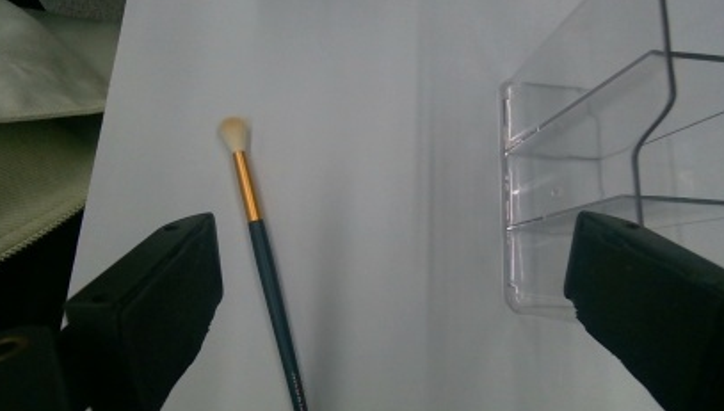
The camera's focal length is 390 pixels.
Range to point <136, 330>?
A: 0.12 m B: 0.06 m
B: 0.06 m
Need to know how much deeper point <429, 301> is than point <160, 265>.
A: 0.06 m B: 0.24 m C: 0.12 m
C: 0.12 m
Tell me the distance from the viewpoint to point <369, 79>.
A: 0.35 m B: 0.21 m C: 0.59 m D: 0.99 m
B: 0.21 m
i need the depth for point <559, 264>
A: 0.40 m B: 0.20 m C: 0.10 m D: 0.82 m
B: 0.20 m
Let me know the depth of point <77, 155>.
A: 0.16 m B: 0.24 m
B: 0.24 m
